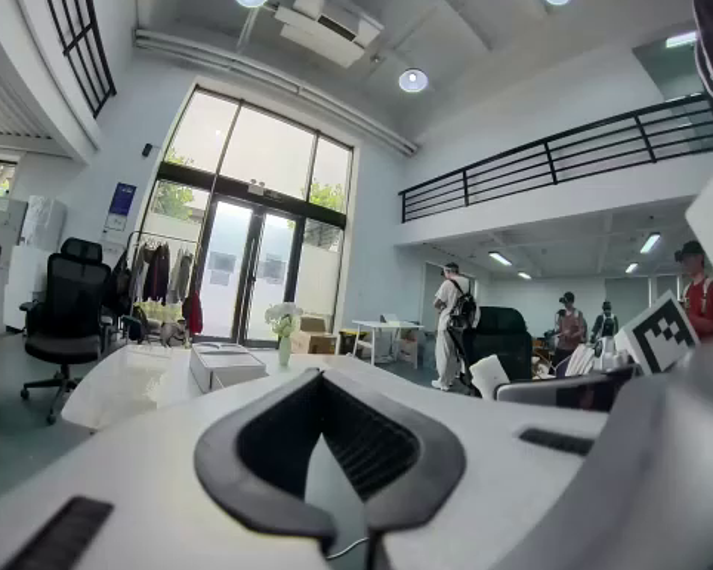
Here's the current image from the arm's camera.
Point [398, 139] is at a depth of 470 cm.
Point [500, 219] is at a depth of 346 cm.
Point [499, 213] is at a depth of 349 cm.
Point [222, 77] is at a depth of 253 cm.
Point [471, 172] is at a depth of 390 cm.
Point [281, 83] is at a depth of 298 cm.
